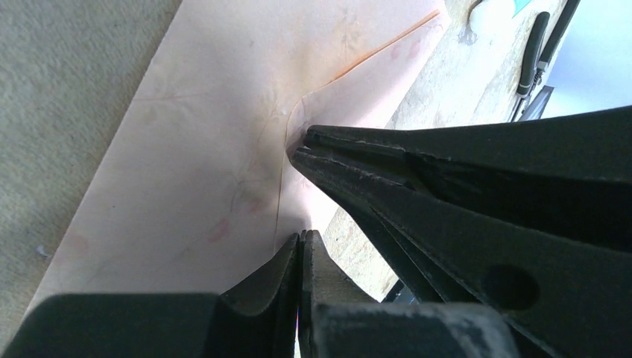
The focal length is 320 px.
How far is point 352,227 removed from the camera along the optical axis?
7.57 inches

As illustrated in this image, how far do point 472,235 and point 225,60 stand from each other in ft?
0.235

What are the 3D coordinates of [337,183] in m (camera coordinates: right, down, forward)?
(0.005, 0.000, 0.097)

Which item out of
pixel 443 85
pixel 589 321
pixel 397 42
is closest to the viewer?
pixel 589 321

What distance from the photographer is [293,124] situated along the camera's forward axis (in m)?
0.112

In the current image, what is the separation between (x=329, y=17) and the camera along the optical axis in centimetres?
10.1

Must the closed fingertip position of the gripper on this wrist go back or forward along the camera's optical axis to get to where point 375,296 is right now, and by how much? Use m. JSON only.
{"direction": "forward", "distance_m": 0.163}

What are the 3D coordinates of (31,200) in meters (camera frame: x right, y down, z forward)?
(-0.059, 0.004, 0.065)

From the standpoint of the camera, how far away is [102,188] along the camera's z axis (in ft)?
0.242

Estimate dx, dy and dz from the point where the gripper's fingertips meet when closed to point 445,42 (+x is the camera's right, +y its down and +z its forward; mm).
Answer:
(77, -101, 28)

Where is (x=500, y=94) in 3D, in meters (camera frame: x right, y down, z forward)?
(0.183, -0.089, 0.324)

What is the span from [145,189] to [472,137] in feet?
0.273

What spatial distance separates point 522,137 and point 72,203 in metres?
0.101

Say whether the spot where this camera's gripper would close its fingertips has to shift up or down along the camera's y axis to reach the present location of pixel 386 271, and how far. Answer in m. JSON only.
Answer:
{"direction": "down", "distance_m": 0.059}

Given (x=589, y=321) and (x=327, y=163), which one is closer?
(x=589, y=321)

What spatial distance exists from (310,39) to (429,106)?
123mm

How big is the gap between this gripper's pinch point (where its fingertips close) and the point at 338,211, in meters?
0.029

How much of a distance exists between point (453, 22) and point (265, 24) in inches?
5.11

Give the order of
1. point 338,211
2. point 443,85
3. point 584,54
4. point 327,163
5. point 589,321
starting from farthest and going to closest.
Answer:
1. point 584,54
2. point 443,85
3. point 338,211
4. point 327,163
5. point 589,321

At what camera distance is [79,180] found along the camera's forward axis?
0.228ft

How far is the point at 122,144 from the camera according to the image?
2.86 inches

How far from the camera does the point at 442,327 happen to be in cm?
3.2

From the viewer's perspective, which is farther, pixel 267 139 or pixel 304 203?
pixel 304 203

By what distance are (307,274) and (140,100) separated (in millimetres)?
61

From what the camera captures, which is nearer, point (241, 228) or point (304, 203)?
point (241, 228)

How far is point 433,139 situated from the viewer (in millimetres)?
85

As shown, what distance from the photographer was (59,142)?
64mm
